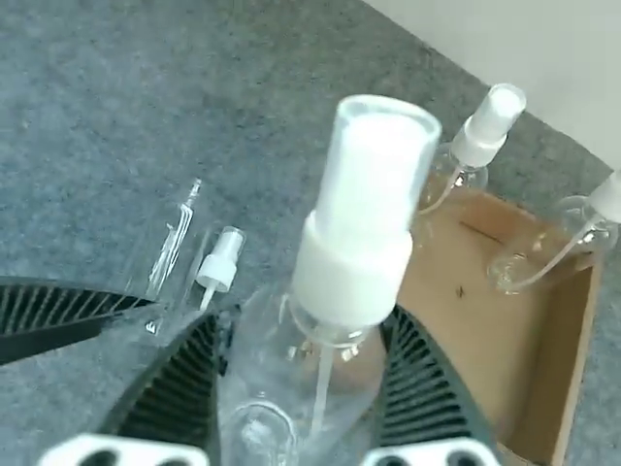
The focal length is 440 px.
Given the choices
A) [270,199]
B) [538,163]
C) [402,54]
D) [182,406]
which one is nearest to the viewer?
[182,406]

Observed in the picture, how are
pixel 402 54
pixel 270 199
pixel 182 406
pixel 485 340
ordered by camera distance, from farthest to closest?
1. pixel 402 54
2. pixel 270 199
3. pixel 485 340
4. pixel 182 406

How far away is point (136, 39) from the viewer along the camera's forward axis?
1.272 ft

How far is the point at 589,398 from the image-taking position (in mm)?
294

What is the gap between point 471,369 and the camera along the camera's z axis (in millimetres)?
290

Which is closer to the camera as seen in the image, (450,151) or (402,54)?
(450,151)

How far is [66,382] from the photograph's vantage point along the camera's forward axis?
258mm

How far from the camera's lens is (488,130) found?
8.25 inches

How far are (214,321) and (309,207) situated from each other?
8.98 inches

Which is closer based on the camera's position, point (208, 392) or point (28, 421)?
point (208, 392)

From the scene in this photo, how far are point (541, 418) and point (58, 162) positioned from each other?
14.47 inches

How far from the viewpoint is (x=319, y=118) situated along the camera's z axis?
1.224 feet

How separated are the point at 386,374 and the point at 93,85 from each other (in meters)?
0.36

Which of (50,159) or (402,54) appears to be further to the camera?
(402,54)

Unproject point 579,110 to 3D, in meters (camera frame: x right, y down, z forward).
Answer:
(0.222, -0.106, 0.378)

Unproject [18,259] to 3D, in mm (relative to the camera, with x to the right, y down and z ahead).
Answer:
(-198, 17, 287)

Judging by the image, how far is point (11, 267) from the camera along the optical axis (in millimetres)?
284

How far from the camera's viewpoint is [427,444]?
8.0 cm

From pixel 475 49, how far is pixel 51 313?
1.319 feet

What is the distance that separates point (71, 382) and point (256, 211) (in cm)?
15.9

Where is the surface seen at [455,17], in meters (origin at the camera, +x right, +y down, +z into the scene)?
(0.122, -0.196, 0.399)

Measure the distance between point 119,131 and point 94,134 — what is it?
18 millimetres

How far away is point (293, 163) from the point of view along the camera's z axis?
1.145ft
